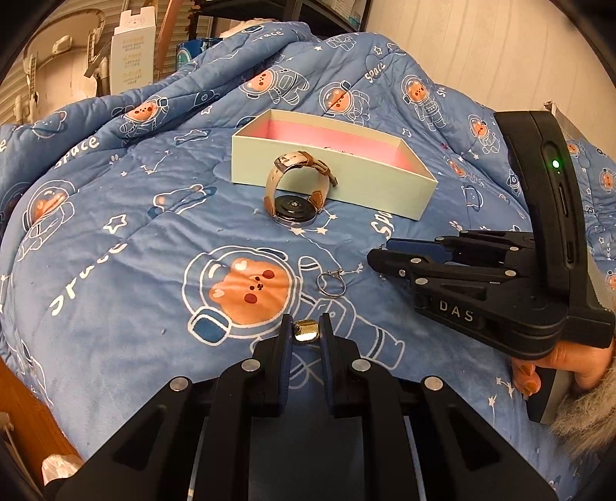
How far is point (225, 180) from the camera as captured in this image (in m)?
0.218

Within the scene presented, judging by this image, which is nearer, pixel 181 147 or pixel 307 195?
pixel 307 195

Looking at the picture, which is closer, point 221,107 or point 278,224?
point 278,224

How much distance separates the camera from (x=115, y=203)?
155mm

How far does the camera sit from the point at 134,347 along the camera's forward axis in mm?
88

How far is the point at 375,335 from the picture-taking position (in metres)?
0.125

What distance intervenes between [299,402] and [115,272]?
0.432 ft

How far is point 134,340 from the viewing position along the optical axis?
0.294 feet

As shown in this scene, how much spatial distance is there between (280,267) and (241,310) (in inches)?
1.58

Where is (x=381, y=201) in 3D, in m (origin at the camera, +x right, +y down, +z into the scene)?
(0.073, -0.057, 0.219)

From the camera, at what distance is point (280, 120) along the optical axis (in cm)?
29.7

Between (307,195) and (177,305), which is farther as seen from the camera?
(307,195)

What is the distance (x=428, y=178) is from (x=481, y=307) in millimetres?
158

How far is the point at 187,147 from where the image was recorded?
25.4 cm

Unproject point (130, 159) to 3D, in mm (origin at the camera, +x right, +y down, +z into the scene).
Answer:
(-215, -121, 209)

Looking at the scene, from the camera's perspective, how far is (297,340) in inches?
4.45

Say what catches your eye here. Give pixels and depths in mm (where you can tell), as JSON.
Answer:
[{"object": "blue astronaut-print quilt", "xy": [115, 270], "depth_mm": 113}, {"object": "thin silver ring", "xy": [331, 283]}, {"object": "small gold charm", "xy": [306, 330], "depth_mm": 116}]

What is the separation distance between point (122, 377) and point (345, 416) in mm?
100
